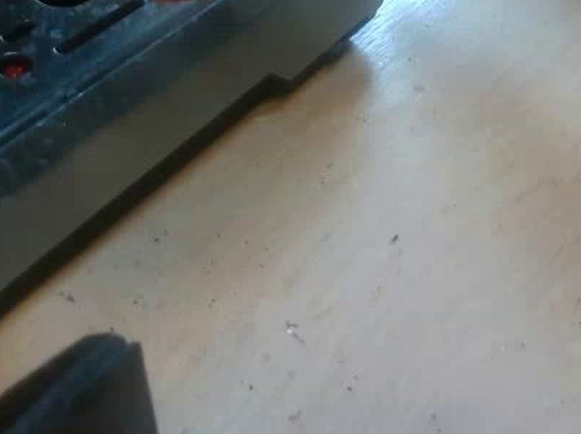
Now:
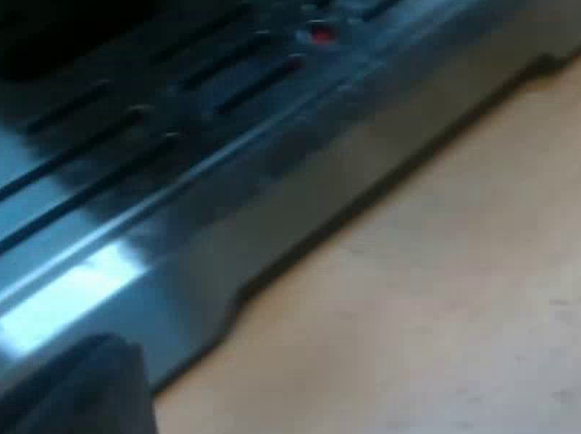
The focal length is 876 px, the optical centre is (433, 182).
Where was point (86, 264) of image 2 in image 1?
out of view
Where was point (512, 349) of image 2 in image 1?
[245, 378]
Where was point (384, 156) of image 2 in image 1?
[96, 192]
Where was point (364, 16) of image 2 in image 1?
[63, 47]
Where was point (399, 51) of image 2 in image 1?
[103, 80]
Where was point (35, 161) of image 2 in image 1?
out of view
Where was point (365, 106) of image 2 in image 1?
[68, 140]
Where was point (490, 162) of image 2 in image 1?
[219, 190]
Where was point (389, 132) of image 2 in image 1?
[98, 166]
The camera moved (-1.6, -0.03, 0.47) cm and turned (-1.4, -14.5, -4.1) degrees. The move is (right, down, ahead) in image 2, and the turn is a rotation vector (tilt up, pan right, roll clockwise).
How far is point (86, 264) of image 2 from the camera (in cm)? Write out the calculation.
Match in image 1: out of view, so can't triangulate
Depth by eye ≈ 22.4 cm
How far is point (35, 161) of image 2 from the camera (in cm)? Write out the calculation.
Match in image 1: out of view, so can't triangulate
Depth by eye ≈ 24.3 cm
